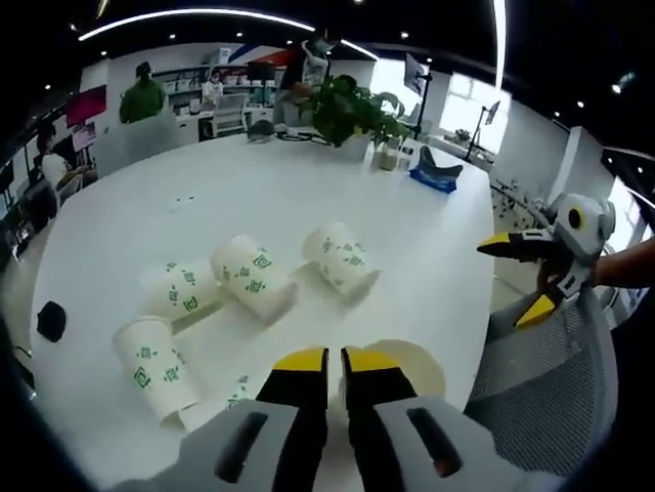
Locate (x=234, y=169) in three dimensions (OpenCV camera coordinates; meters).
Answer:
(-0.278, -0.217, 0.547)

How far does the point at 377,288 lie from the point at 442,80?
6.051 m

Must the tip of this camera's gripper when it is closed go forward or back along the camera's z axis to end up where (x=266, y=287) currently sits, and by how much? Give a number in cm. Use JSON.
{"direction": "forward", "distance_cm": 7.1}

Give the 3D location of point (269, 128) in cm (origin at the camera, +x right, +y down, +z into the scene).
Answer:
(-27.2, -50.7, 81.3)

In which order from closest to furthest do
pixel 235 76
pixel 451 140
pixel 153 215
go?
pixel 153 215 → pixel 451 140 → pixel 235 76

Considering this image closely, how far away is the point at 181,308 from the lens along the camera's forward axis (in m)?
0.171

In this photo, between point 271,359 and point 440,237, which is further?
point 440,237

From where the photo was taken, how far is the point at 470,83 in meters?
3.318

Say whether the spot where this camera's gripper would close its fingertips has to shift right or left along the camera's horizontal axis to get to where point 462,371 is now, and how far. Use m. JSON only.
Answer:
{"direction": "right", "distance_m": 0.158}

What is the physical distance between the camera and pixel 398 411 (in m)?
0.048

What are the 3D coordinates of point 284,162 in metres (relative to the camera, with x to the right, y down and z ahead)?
(-0.150, -0.258, 0.625)

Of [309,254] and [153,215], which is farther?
[153,215]

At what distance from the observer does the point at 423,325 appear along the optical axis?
0.245 m

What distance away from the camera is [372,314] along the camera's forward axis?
0.251 metres

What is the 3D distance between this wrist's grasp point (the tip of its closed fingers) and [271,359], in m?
0.107

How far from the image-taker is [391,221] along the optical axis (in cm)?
43.0

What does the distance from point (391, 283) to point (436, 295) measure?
2.89 inches

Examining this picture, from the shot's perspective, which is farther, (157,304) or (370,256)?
(370,256)

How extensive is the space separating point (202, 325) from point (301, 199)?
0.322m

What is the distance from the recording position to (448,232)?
1.448 feet

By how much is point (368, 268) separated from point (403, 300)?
0.083 meters

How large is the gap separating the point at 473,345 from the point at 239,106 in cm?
311.4

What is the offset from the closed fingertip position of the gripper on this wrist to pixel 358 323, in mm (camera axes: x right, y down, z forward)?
(33, 39, 114)

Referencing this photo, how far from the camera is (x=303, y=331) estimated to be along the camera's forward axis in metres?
0.221

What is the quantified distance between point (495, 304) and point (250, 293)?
6.303 ft

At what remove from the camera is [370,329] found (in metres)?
0.234

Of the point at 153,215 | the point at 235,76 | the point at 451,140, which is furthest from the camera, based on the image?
the point at 235,76
